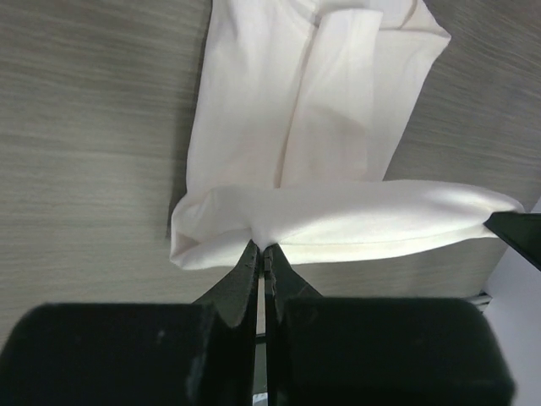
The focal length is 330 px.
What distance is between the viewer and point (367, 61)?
30.1cm

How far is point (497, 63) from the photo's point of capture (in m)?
0.388

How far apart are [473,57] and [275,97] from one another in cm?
24.9

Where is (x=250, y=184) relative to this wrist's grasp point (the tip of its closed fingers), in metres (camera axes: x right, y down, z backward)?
(-0.016, -0.037, -0.157)

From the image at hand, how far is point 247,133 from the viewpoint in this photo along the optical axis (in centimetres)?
28.6

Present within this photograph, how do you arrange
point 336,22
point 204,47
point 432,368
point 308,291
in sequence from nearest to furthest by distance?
point 432,368 → point 308,291 → point 204,47 → point 336,22

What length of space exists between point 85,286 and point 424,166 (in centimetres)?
40.1

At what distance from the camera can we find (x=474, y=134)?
0.432 metres

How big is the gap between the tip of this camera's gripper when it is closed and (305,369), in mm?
117

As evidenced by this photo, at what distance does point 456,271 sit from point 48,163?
62.9 centimetres

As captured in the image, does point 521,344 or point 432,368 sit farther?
point 521,344

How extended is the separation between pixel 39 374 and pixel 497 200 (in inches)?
11.86

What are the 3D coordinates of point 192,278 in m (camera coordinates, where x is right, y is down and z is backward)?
(-0.082, 0.076, -0.344)

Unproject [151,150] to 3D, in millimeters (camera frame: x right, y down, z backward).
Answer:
(-95, -43, -264)

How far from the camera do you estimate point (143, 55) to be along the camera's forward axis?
0.757 feet

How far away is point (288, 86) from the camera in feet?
0.931

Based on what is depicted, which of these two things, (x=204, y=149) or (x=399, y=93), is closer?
(x=204, y=149)

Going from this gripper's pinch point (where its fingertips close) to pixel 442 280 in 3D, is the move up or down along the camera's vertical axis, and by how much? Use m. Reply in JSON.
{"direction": "down", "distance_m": 0.117}

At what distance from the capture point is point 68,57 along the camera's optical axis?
21.3 centimetres

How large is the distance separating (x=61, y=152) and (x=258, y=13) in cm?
17.6

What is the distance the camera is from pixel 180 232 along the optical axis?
0.288m

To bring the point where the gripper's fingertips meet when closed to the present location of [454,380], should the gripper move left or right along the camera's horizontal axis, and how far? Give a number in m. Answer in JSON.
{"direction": "right", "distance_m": 0.020}

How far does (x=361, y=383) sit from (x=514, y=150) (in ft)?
1.939

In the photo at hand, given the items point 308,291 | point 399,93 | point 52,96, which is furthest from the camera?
point 399,93

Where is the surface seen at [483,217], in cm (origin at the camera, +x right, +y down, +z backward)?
(16.9, 1.0, -26.2)

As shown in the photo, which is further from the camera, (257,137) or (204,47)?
(257,137)

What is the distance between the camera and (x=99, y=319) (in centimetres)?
3.3
